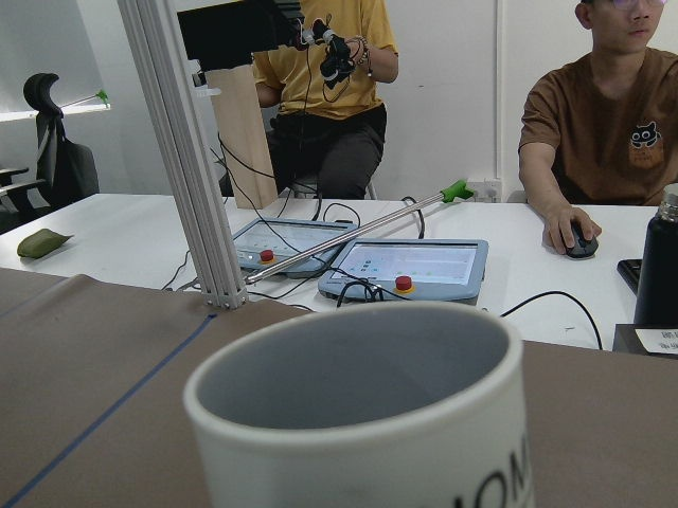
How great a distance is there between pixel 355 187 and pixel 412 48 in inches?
46.20

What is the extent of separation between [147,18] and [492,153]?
2090 mm

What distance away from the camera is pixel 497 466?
10.6cm

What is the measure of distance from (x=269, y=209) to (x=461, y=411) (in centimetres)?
136.8

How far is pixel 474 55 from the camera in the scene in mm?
2238

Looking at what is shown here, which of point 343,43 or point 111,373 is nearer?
point 111,373

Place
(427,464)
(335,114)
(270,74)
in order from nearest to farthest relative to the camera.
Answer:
1. (427,464)
2. (335,114)
3. (270,74)

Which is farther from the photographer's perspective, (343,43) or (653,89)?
(653,89)

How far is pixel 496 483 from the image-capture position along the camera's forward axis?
106 millimetres

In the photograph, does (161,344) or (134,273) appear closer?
(161,344)

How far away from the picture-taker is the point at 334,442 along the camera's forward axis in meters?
0.096

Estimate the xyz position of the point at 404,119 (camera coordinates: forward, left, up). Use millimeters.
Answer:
(2501, -326, 681)

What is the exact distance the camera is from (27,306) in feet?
2.805

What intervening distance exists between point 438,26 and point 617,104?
1202 millimetres

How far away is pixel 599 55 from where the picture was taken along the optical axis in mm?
1224

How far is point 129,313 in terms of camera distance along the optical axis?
78.0 centimetres

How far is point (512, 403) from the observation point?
11.0cm

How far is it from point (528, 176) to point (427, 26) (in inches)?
53.33

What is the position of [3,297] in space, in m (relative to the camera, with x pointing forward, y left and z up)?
(0.901, 0.621, -0.084)

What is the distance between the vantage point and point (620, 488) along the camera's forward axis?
402 mm

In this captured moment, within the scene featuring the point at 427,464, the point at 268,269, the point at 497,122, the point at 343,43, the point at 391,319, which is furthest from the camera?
the point at 497,122

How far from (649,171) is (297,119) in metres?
1.092

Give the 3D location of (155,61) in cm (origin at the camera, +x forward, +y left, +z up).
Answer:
(58.7, 22.2, 22.9)
